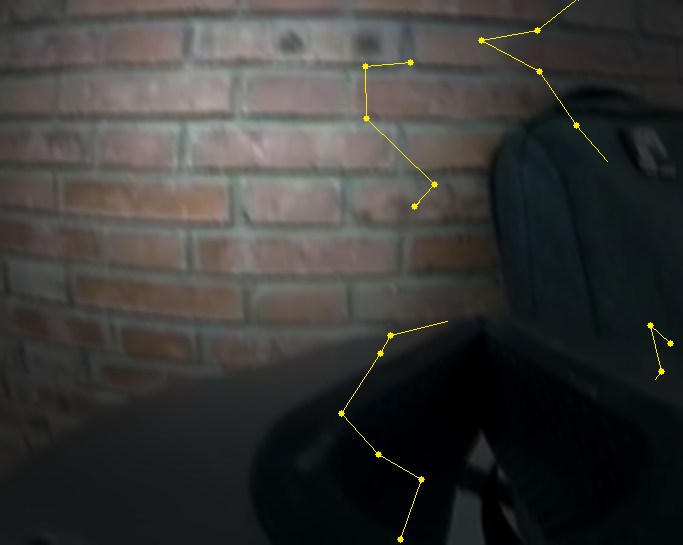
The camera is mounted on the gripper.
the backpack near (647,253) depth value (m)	0.241
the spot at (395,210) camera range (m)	0.435
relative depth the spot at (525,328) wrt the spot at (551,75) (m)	-0.262
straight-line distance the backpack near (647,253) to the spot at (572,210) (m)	0.066
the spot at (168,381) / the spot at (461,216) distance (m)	0.423
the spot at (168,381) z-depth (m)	0.544
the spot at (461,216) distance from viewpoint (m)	0.429
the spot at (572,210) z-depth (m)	0.274
